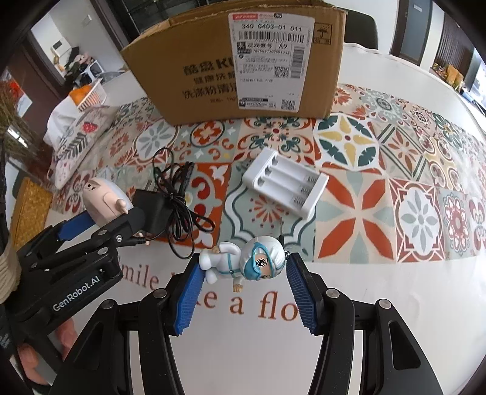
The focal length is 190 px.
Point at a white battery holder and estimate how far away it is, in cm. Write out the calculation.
Pixel: (294, 185)
Endpoints: (250, 164), (319, 198)
Span in the image = √((319 − 250)² + (198 − 164)²) = 77 px
Real span ≈ 7.4 cm
Distance from the camera = focal length × real span ÷ span in the image = 190 × 7.4 ÷ 77 = 18.3 cm
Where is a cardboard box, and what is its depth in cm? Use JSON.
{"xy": [174, 59], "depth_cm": 14.0}
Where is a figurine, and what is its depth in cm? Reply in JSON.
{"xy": [260, 259], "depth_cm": 10.0}
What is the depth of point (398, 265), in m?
0.136
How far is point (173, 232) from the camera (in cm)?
17.8
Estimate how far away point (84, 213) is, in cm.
14.1
